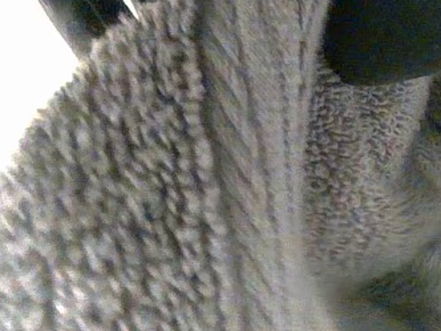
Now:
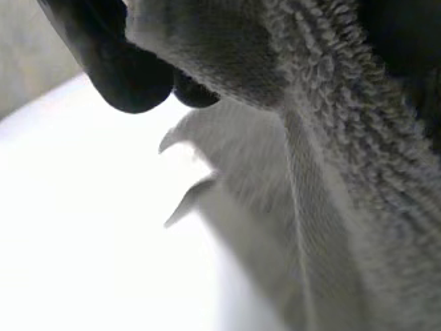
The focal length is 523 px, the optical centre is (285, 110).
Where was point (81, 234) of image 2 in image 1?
out of view
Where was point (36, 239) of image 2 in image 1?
out of view
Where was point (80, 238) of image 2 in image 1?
out of view
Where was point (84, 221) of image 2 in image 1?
out of view
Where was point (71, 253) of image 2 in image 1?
out of view
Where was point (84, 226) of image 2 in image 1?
out of view
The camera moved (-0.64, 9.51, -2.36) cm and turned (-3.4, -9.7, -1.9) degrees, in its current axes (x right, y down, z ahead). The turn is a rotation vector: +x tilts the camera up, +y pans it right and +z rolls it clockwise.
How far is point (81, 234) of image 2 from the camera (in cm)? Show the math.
In image 1: out of view, so can't triangulate
Estimated depth: about 31.1 cm
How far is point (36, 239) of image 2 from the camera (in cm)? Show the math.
In image 1: out of view, so can't triangulate
Estimated depth: about 33.8 cm
